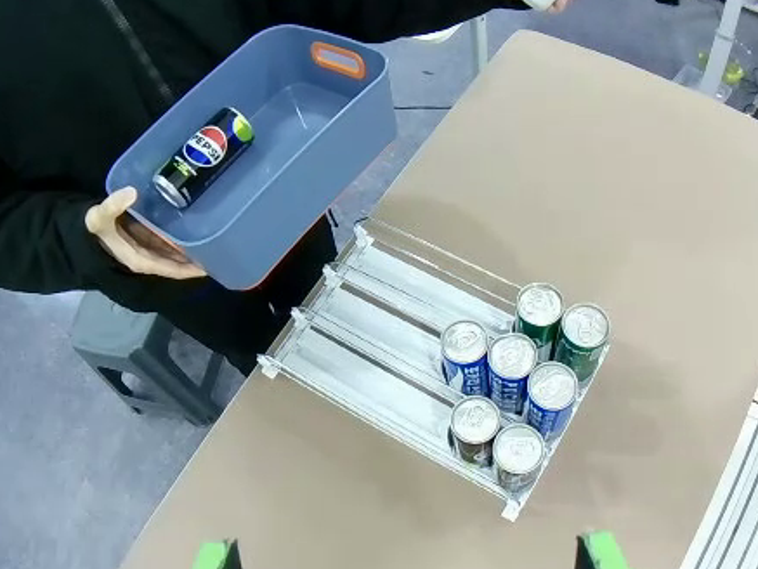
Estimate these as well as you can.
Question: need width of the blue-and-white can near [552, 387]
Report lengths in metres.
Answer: 0.047 metres, roughly.

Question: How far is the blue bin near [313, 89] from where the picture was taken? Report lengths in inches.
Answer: Roughly 27.2 inches from the viewpoint.

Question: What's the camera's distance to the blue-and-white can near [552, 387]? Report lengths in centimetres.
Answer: I'd say 61.5 centimetres.

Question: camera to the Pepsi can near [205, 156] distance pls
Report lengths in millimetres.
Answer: That's 617 millimetres.

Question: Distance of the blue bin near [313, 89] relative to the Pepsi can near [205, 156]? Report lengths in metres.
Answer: My estimate is 0.164 metres.

